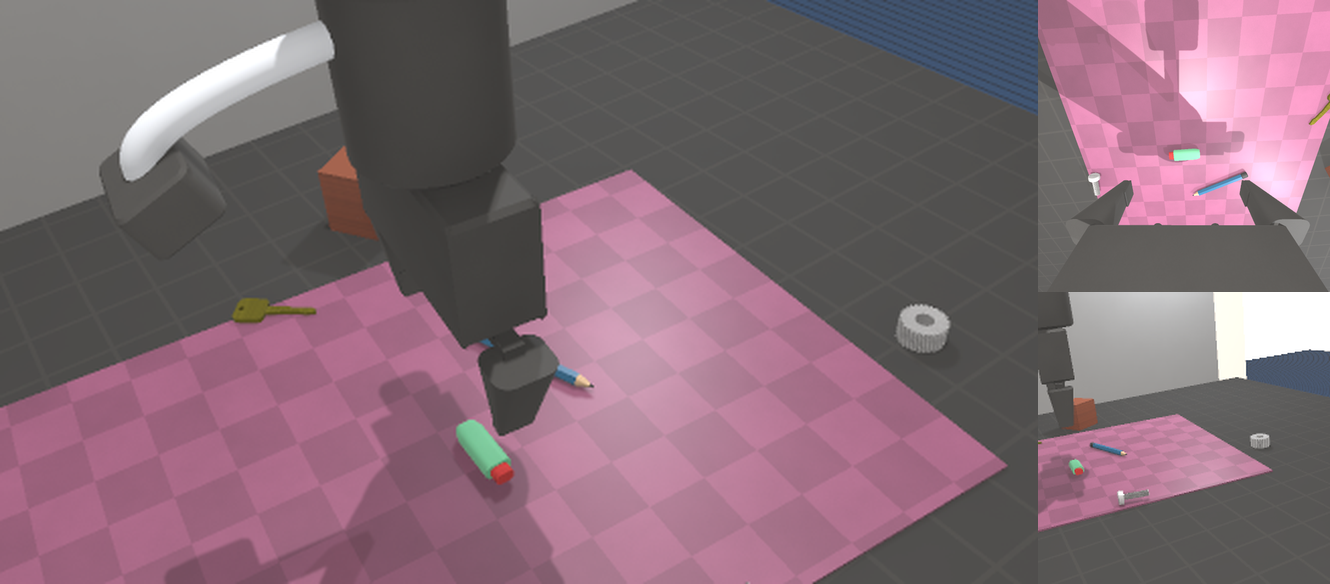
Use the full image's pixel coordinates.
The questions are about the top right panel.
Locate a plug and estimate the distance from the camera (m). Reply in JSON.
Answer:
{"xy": [1184, 154], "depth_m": 0.210}

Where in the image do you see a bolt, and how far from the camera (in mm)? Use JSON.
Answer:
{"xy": [1095, 183], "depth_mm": 232}

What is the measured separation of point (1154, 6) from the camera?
0.500 ft

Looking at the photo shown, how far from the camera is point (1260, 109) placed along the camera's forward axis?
7.63 inches

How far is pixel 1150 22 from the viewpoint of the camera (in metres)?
0.16

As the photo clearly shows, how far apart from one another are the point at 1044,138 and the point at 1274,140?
311 mm

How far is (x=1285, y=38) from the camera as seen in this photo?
0.534 ft

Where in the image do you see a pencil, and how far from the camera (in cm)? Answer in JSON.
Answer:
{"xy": [1221, 184], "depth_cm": 23.4}

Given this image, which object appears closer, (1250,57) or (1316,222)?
(1250,57)

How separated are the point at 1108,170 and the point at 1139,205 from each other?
0.08m

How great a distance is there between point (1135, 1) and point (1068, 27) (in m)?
0.07

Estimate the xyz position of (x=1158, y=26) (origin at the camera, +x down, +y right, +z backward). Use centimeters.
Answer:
(-12.1, -2.6, -15.9)

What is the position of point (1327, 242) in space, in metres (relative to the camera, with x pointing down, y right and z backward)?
(0.186, 0.276, -0.303)

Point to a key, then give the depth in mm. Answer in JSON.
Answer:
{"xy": [1322, 113], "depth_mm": 192}

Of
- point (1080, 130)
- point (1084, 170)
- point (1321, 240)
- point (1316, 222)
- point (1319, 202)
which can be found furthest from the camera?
point (1321, 240)

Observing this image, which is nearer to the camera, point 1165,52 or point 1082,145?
point 1165,52

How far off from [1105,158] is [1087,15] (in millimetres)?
163

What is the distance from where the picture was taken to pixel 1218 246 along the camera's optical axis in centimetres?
7.8

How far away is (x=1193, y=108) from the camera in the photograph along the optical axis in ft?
0.64

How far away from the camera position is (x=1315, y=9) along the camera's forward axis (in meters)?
0.15

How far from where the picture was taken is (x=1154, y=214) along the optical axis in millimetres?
272
